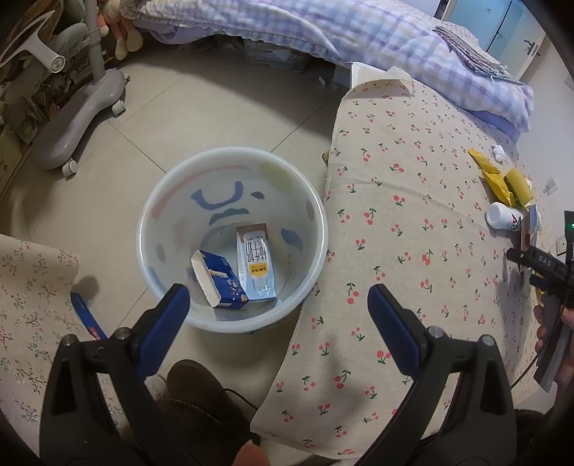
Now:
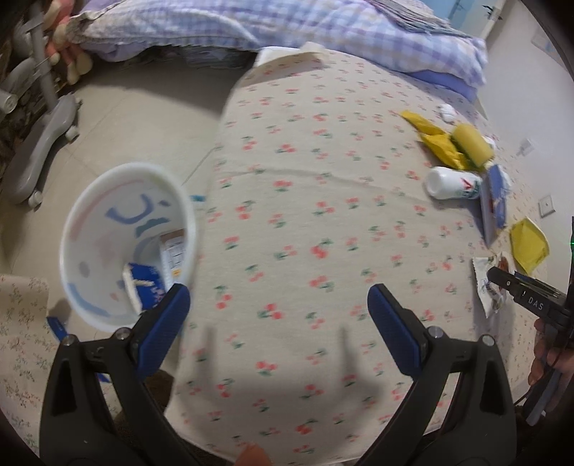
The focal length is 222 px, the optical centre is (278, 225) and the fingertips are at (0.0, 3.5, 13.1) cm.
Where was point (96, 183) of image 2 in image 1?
[191, 162]
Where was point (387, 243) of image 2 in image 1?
[463, 259]
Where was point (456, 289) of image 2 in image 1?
[499, 301]
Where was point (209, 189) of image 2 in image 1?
[336, 191]
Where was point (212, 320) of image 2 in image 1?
[341, 315]
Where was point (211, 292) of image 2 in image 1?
[343, 288]
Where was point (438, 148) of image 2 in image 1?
[496, 186]
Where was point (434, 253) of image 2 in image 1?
[489, 270]
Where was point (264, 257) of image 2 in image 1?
[387, 260]
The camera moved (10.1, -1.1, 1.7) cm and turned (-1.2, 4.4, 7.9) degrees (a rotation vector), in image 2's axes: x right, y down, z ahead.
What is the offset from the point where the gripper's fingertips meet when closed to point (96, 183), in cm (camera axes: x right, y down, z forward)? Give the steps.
In image 1: (191, 162)
Lens distortion: too large to triangulate
Estimated depth ≈ 19.3 cm
Right of the camera ≈ -21.7 cm
Down from the camera ≈ -5.0 cm
From the fingertips = (right, down, depth) - fingertips = (-21.7, -5.0, 19.3) - (0.0, 3.5, 13.1) = (-21.7, -8.5, 6.2) cm
Between the fingers? no
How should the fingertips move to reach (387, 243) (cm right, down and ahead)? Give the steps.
In image 1: (463, 259)
Lens distortion: too large to triangulate
Estimated depth ≈ 18.6 cm
Right of the camera ≈ 10.1 cm
Down from the camera ≈ 1.7 cm
From the fingertips = (right, down, depth) - fingertips = (10.1, 1.7, 18.6) - (0.0, 3.5, 13.1) = (10.1, -1.8, 5.5) cm
Between the fingers? no
